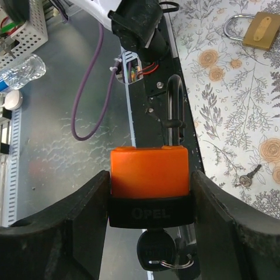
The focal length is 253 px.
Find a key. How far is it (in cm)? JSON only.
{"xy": [153, 249], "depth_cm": 13.8}
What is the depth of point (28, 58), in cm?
67.0
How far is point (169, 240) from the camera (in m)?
0.137
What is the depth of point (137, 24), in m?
0.415
